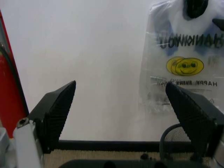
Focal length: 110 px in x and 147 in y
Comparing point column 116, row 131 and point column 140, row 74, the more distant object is point column 116, row 131.
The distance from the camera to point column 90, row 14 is 460 millimetres.
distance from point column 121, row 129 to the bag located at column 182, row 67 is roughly 365 millimetres
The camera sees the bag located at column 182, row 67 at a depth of 494 millimetres.
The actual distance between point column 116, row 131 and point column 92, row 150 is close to 177 millimetres.
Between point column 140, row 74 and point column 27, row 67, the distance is 536 millimetres.
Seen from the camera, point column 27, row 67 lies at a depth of 545 millimetres.
